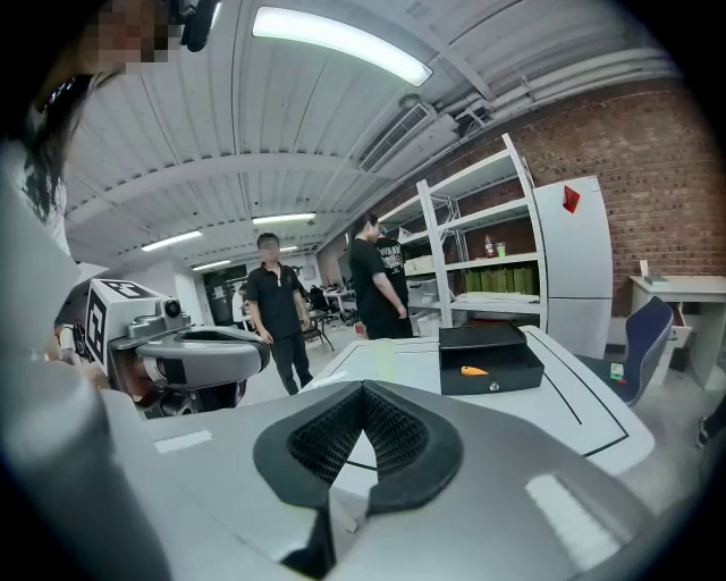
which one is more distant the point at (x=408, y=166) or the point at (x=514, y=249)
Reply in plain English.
My answer is the point at (x=408, y=166).
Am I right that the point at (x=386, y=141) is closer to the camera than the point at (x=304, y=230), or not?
Yes.
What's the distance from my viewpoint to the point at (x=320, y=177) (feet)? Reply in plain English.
I'd estimate 8.5 feet.
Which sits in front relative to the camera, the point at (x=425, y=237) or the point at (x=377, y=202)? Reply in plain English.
The point at (x=425, y=237) is closer.
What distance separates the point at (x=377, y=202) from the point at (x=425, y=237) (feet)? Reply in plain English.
The distance is about 6.0 feet.
